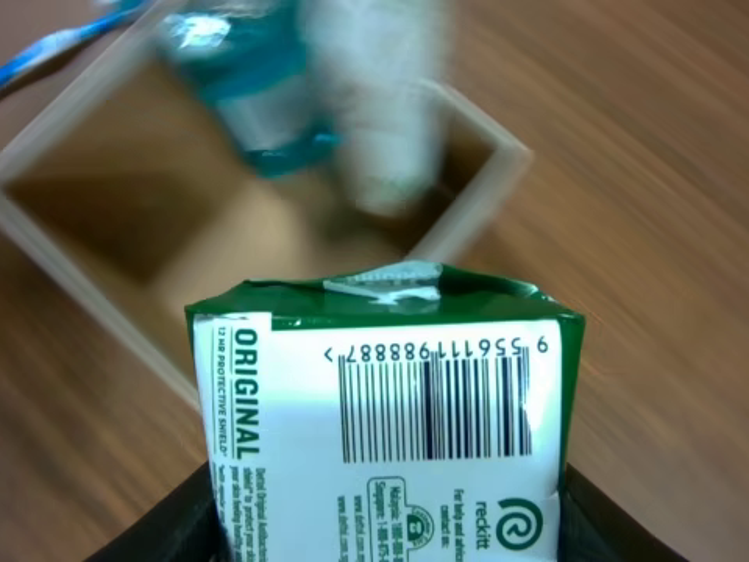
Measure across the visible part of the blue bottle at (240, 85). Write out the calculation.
Real span ≈ 5.4 cm
Edges: (200, 98), (307, 66)
Span in the image = √((307 − 200)² + (98 − 66)²) = 112 px
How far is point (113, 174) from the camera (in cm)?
29.6
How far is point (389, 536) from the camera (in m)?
0.067
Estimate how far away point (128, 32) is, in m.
0.364
